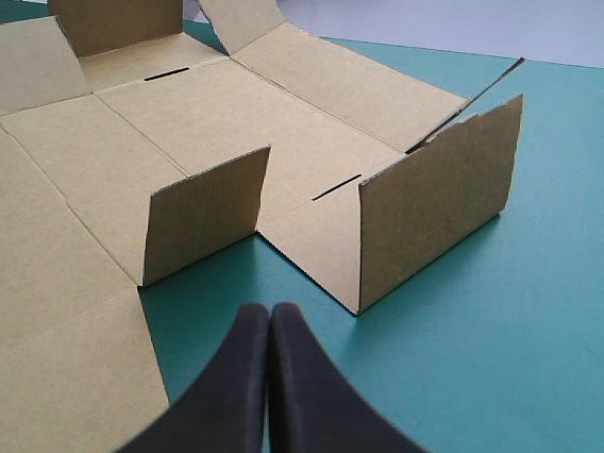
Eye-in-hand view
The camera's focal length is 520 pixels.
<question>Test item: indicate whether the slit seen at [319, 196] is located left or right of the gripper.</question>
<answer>right</answer>
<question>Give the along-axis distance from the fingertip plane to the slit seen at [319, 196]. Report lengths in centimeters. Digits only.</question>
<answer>31.3</answer>
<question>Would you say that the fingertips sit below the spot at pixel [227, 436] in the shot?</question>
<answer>no</answer>
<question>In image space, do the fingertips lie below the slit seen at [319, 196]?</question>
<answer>yes</answer>
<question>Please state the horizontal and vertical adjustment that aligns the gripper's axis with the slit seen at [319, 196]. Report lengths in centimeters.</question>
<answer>4.6 right / 7.8 down</answer>
